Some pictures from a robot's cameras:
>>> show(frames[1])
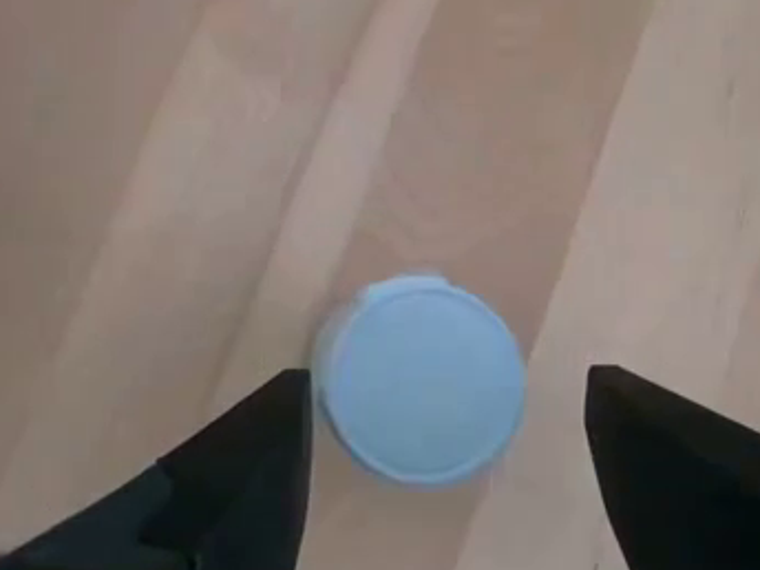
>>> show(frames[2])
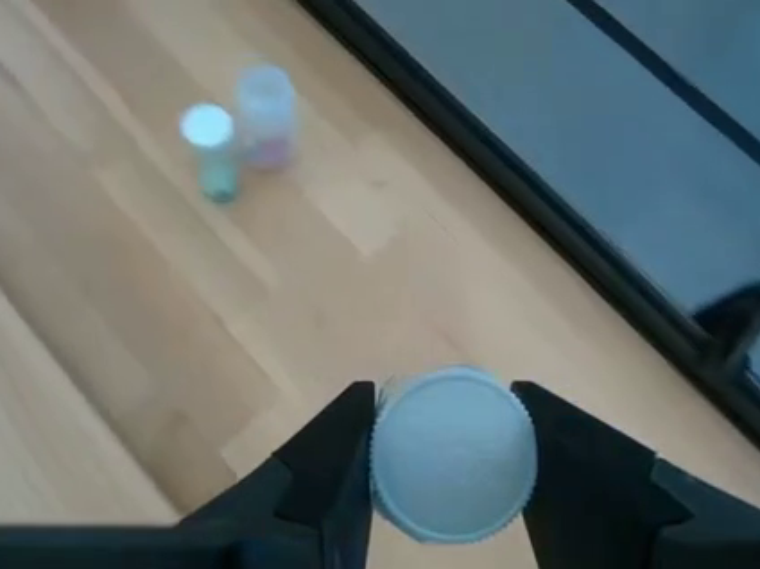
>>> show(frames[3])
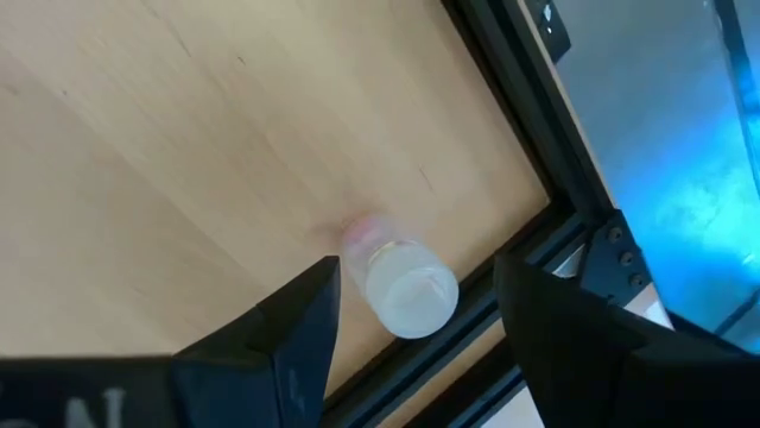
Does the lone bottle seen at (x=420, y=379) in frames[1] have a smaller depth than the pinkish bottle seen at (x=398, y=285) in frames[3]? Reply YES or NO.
YES.

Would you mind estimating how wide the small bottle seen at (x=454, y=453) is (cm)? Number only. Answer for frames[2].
2.6

